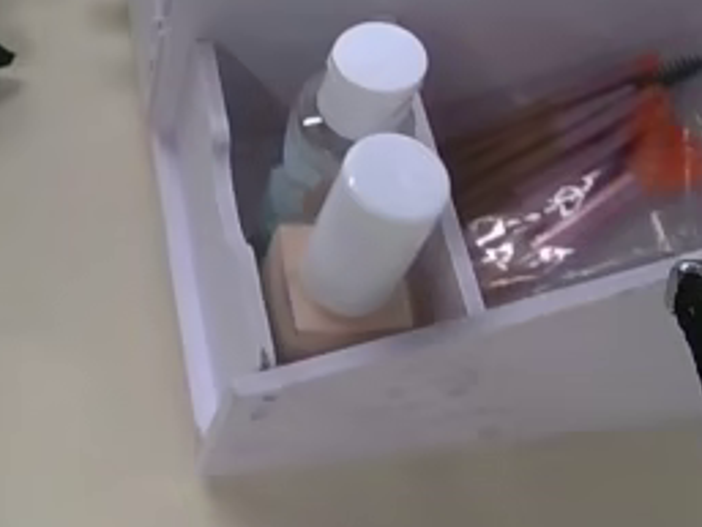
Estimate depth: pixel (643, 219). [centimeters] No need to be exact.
35 centimeters.
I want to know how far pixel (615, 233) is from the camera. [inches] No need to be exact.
14 inches.
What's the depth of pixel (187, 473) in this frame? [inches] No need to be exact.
12 inches.
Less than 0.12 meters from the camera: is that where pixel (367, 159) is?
Nope.
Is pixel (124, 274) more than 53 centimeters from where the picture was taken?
Nope.
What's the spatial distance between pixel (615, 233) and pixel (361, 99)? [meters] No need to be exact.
0.13 meters.
